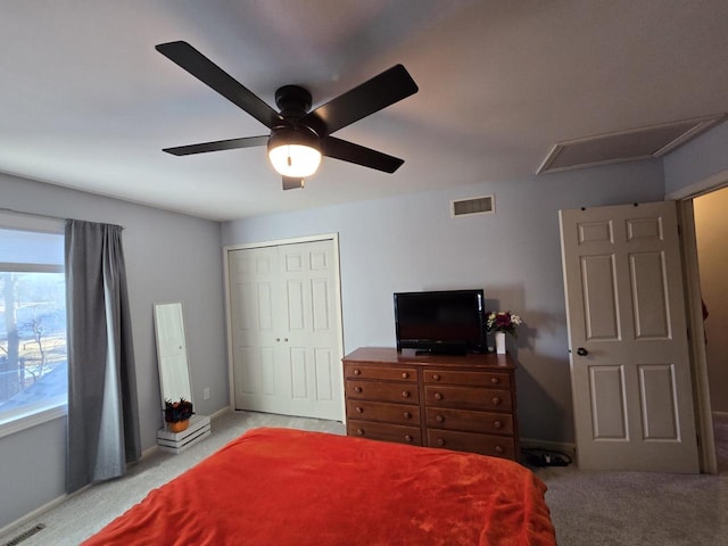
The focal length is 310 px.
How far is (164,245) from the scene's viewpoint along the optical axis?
3.36 m

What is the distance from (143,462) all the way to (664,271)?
469 cm

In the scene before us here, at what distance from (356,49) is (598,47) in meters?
0.95

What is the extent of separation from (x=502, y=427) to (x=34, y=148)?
11.8 ft

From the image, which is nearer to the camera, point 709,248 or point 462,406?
point 462,406

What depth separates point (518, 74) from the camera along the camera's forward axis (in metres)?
1.37

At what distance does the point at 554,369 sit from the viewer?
2.75 meters

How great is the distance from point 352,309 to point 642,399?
2569 mm

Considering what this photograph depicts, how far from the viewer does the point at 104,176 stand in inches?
92.5

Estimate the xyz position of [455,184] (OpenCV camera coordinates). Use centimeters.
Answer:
(89, -85, 301)

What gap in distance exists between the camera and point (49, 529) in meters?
2.10

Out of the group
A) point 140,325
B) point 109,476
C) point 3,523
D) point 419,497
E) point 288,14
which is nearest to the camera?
point 288,14

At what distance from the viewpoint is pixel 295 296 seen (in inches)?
147

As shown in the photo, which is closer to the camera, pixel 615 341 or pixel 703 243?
pixel 615 341

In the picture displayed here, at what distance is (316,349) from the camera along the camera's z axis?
3.65m

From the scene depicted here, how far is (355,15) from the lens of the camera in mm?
1016

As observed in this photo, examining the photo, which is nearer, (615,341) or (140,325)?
(615,341)

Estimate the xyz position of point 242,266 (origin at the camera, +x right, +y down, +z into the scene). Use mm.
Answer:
(-1558, -80, 3998)

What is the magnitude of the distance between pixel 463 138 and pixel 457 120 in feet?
0.86

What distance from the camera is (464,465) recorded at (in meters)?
1.48

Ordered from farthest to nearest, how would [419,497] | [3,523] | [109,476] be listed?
1. [109,476]
2. [3,523]
3. [419,497]

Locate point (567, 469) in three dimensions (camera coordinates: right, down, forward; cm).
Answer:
(161, 155, 246)

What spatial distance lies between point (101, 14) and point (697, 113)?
113 inches
